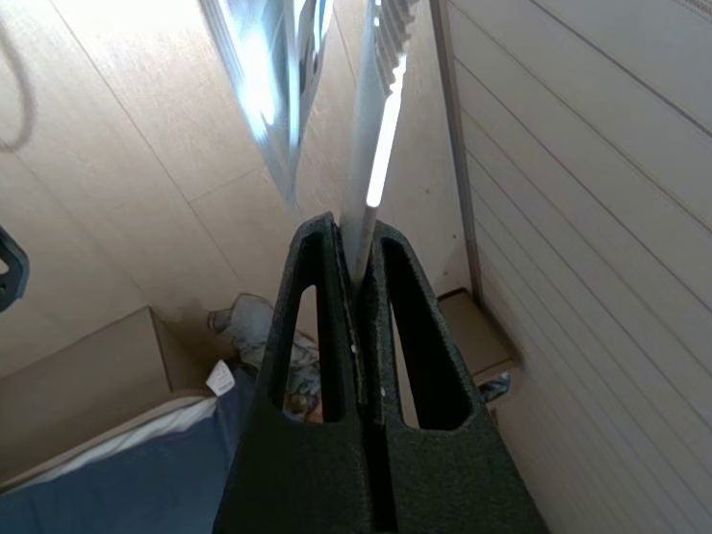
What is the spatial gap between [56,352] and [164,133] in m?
0.635

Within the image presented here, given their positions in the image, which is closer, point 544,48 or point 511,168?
point 544,48

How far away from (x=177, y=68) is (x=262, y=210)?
0.382 metres

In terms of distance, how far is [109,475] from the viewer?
114.7 cm

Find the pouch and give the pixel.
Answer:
(253,22)

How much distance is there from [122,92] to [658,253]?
2.804 feet

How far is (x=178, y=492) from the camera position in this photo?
1105 millimetres

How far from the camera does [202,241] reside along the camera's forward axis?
132.1 cm

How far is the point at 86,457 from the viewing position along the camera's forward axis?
1162 millimetres

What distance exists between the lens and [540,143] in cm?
100.6

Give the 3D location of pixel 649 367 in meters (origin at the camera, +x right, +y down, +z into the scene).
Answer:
(0.452, 0.154, 1.013)

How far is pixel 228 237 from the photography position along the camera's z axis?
134.5 centimetres

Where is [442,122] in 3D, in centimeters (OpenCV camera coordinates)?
(18.0, -31.4, 135.7)

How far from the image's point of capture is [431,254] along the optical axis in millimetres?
1661

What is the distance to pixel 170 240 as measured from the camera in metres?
1.288

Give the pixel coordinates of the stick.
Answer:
[383,99]

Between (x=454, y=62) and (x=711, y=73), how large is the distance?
0.616 m

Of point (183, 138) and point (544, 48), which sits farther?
point (183, 138)
